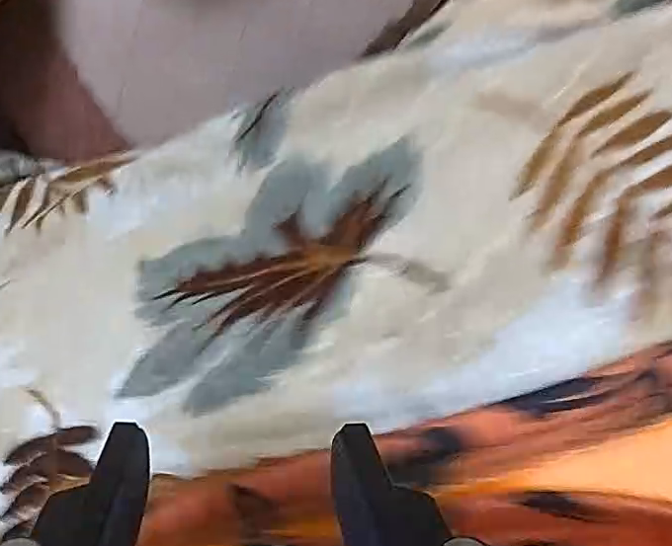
Operator: Depth of the spot at (78, 523) from the viewer? Answer in a sentence.
Robot: The spot at (78, 523) appears at a camera distance of 0.079 metres.
Operator: Depth of the spot at (506, 210) from the viewer? Answer in a sentence.
Robot: The spot at (506, 210) appears at a camera distance of 0.248 metres.
Operator: Depth of the spot at (123, 345) from the viewer? Answer in a sentence.
Robot: The spot at (123, 345) appears at a camera distance of 0.278 metres.
Operator: Depth of the spot at (227, 325) from the viewer? Answer in a sentence.
Robot: The spot at (227, 325) appears at a camera distance of 0.262 metres.
Operator: Depth of the spot at (429, 222) from the viewer? Answer in a sentence.
Robot: The spot at (429, 222) appears at a camera distance of 0.259 metres.
Operator: Depth of the spot at (669, 177) from the viewer? Answer in a sentence.
Robot: The spot at (669, 177) appears at a camera distance of 0.227 metres.
Operator: What depth would a depth sensor at the camera report for the spot at (481, 258)? Answer in a sentence.
Robot: In this image, the depth of the spot at (481, 258) is roughly 0.238 metres.
Operator: How far off is the spot at (481, 258) from the spot at (429, 222)? Answer in a sentence.
Robot: The distance separating the spot at (429, 222) and the spot at (481, 258) is roughly 0.031 metres.
